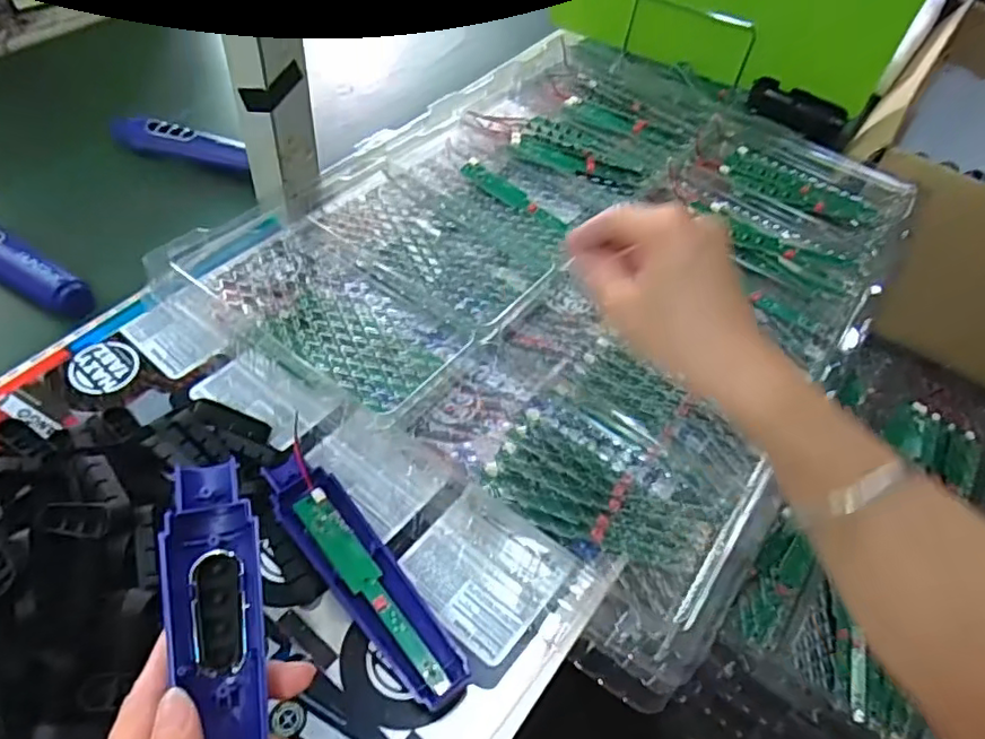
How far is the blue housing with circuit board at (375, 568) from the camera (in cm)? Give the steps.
Edge pixels: (281, 464), (456, 696)
Actual size ~ 16.7 cm
Apparent size = sqrt((456 - 281)**2 + (696 - 464)**2) = 291 px
Focal length ~ 650 px
Distance from the camera = focal length * actual size / apparent size = 650 * 16.7 / 291 = 37.3 cm
